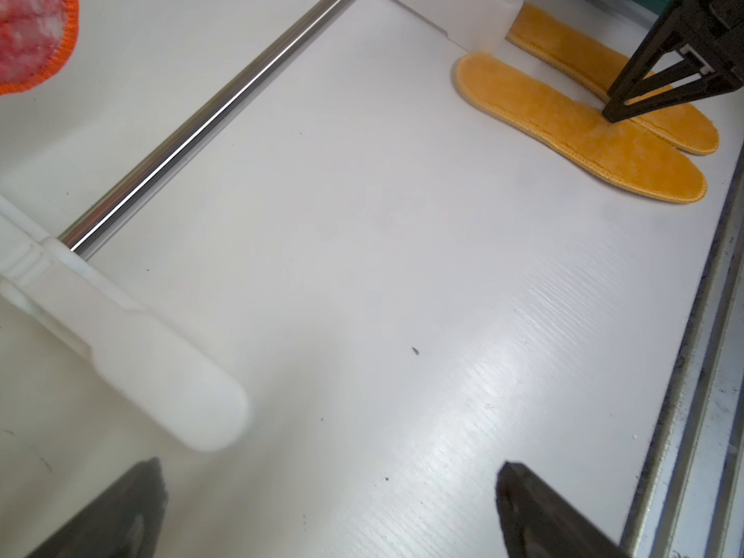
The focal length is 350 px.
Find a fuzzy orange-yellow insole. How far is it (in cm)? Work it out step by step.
Pixel: (619, 151)
Endpoints: (456, 69), (705, 194)
Apparent size = sqrt((705 - 456)^2 + (194 - 69)^2) = 279 px
Real size ≈ 24.0 cm
Distance from the camera = focal length * real size / apparent size = 350 * 24.0 / 279 = 30.1 cm
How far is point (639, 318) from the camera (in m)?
0.25
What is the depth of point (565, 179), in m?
0.28
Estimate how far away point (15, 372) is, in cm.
17.5
